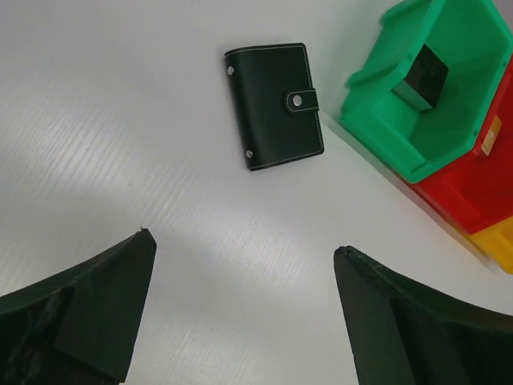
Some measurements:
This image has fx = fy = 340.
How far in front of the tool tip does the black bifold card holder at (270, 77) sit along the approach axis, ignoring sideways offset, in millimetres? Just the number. 197
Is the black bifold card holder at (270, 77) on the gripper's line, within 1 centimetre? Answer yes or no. No.
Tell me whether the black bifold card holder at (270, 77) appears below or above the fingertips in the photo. Above.
